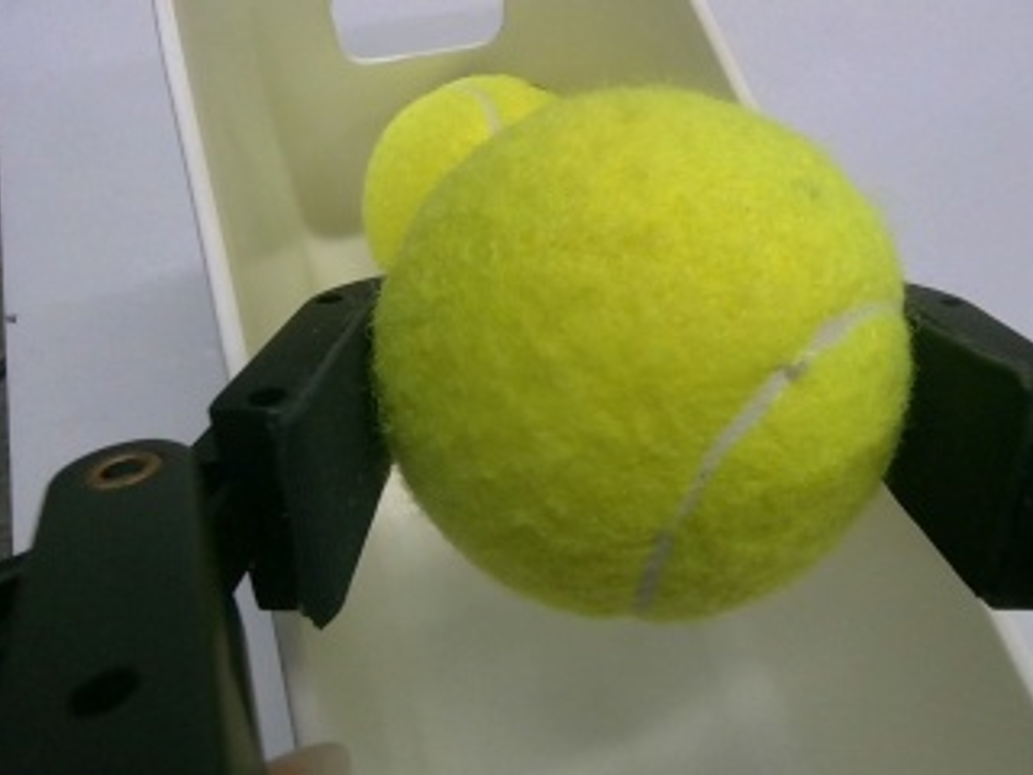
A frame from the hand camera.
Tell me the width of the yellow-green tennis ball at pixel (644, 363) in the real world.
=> The yellow-green tennis ball at pixel (644, 363) is roughly 5.3 centimeters across.
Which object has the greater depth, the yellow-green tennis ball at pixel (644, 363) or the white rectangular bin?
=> From the camera's viewpoint, the farther of the yellow-green tennis ball at pixel (644, 363) and the white rectangular bin is the white rectangular bin.
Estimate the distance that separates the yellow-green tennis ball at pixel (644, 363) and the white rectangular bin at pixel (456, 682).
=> Straight-line distance, the yellow-green tennis ball at pixel (644, 363) to the white rectangular bin at pixel (456, 682): 13.7 centimeters.
